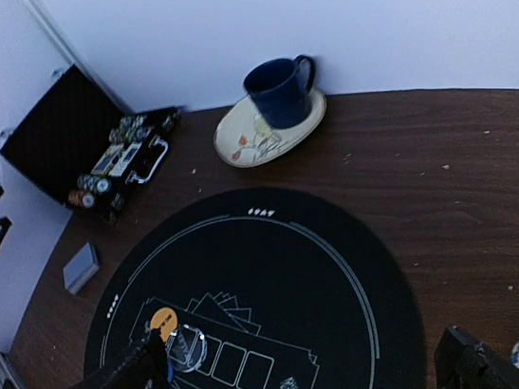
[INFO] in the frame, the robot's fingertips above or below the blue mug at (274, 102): below
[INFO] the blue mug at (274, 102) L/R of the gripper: left
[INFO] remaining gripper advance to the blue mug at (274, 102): 40.8 cm
